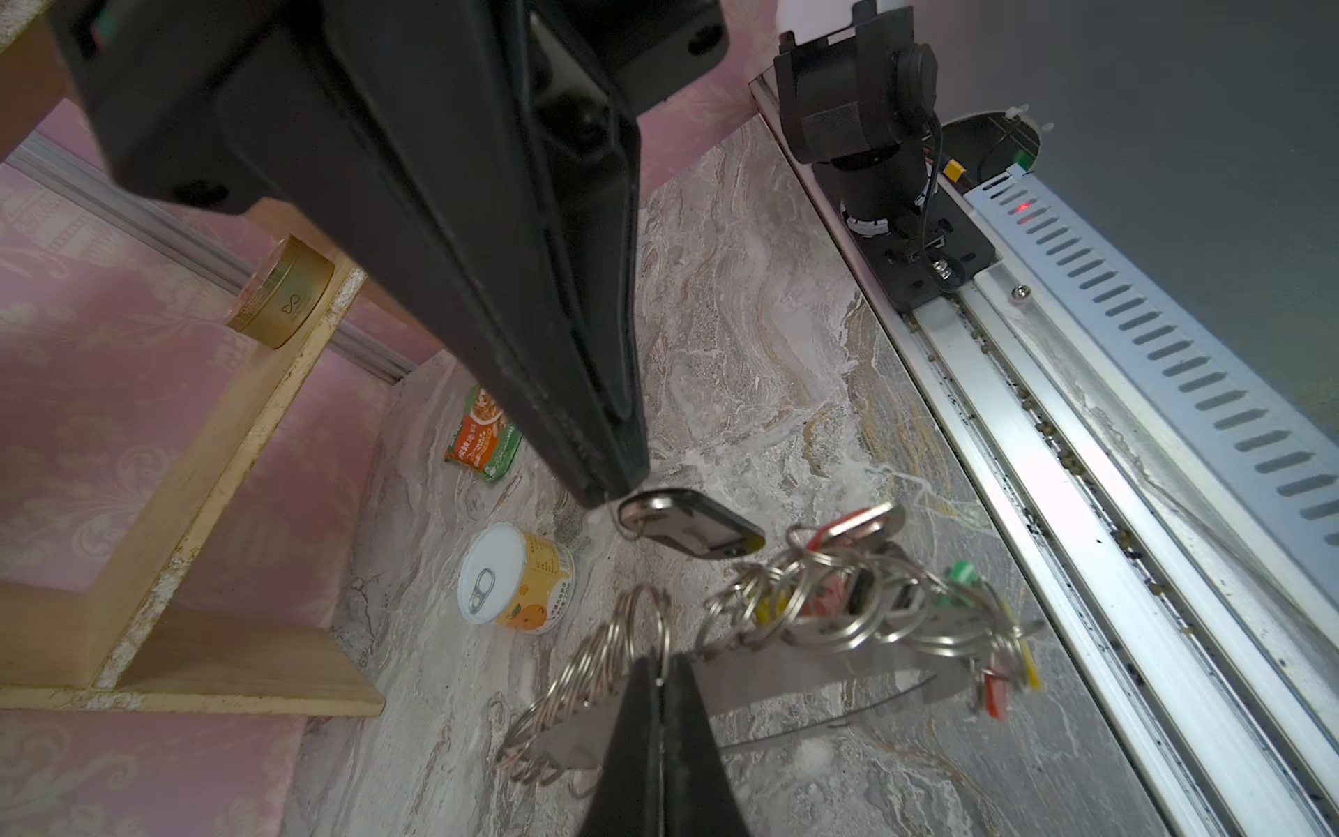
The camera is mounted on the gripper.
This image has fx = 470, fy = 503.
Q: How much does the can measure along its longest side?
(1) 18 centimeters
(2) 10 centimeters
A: 2
